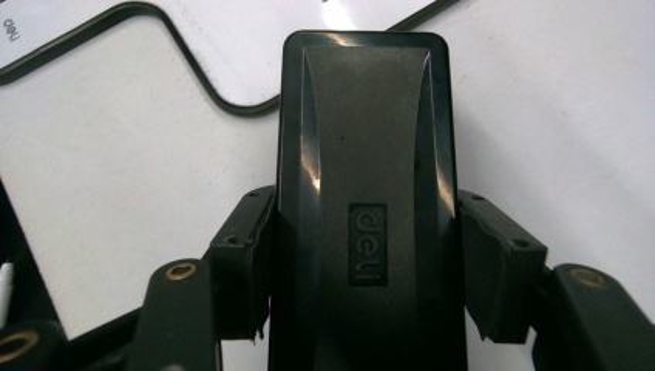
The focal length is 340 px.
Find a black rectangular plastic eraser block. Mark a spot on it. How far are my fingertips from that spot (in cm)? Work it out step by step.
Where the fingertips would meet: pixel (353, 204), depth ≈ 11.2 cm
Black rectangular plastic eraser block: pixel (366, 314), depth ≈ 7.2 cm
Ahead = object depth − fingertip depth = 7.2 − 11.2 = -4.0 cm
Right of the fingertips ≈ 0.0 cm
Down from the fingertips ≈ 2.1 cm
Straight-line distance = √(ahead² + right² + down²) = √((-4.0)² + 0.0² + 2.1²) = 4.5 cm
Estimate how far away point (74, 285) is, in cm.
13.0
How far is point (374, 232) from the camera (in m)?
0.076
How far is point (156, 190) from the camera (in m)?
0.136
